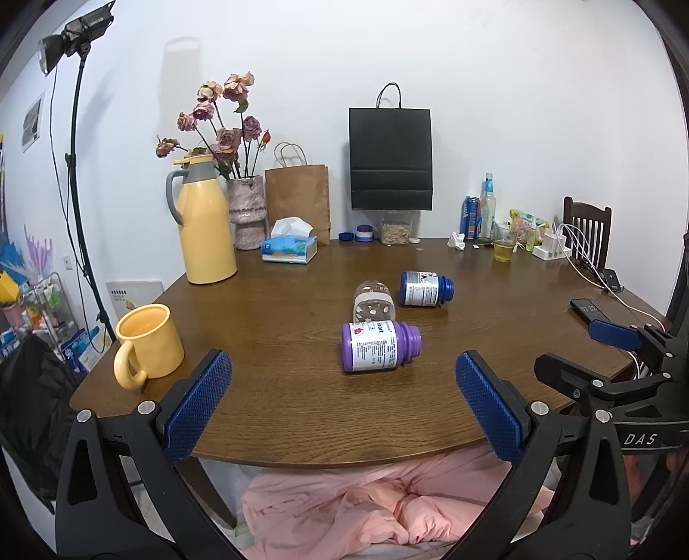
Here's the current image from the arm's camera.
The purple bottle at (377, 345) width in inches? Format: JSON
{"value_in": 2.4}
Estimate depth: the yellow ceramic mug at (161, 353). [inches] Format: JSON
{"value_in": 11.6}
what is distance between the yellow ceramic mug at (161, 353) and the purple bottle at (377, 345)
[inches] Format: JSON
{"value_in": 11.5}
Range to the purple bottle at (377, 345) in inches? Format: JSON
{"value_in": 12.2}
